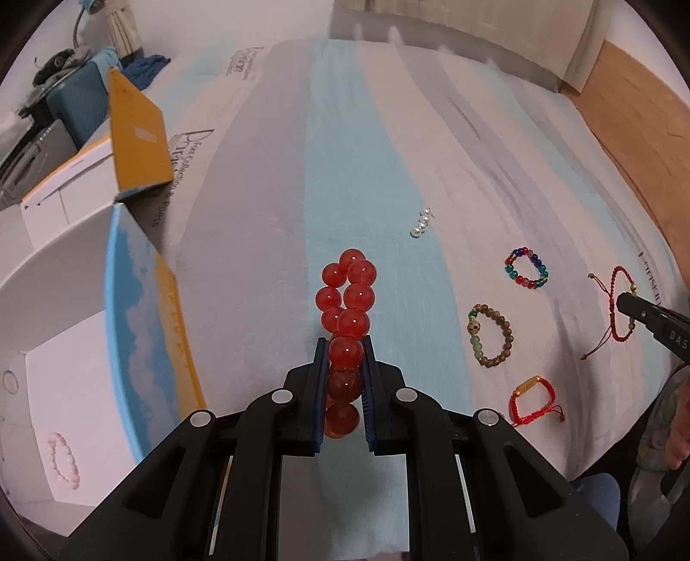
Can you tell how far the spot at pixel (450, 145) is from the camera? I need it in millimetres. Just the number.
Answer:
411
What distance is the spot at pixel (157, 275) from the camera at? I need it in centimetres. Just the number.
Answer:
19.2
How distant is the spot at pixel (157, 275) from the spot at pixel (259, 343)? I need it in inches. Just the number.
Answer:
4.4
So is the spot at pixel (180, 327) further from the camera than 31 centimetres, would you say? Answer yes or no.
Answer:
no
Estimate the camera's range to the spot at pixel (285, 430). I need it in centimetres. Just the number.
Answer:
6.3
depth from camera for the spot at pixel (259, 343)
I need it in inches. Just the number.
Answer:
8.8
